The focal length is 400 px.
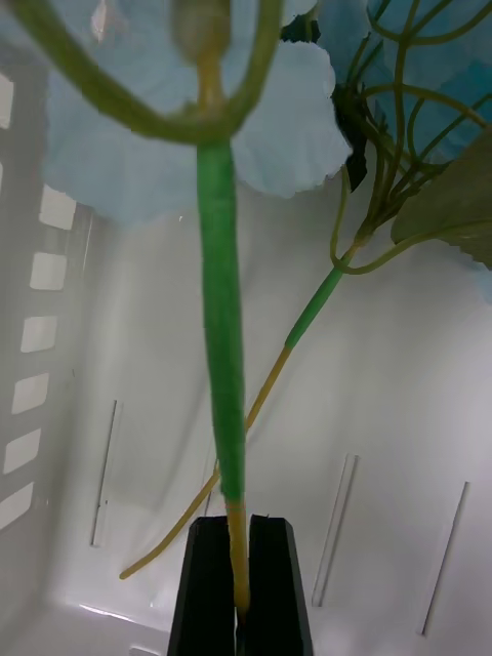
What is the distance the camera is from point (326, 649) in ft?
0.592

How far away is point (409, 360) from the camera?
0.554ft

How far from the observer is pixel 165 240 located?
178 mm

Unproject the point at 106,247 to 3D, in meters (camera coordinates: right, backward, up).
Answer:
(-0.062, -0.182, 0.037)

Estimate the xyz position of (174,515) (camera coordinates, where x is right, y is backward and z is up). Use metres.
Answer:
(-0.032, -0.185, -0.087)

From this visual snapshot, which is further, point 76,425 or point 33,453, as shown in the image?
point 76,425

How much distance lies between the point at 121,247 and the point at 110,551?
14.3 centimetres

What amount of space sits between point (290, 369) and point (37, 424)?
107 mm

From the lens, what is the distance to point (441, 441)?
169 millimetres

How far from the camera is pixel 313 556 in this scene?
17.9 centimetres

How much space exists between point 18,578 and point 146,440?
0.076 meters

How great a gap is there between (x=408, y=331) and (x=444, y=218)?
0.210 feet

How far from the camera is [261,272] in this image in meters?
0.174

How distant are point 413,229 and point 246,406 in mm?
100

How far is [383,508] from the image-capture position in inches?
6.85

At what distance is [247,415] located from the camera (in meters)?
0.179

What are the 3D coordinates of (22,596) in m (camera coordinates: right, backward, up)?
(-0.096, -0.173, -0.117)

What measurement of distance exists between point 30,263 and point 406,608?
0.695 feet

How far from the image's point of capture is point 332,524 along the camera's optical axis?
0.581ft
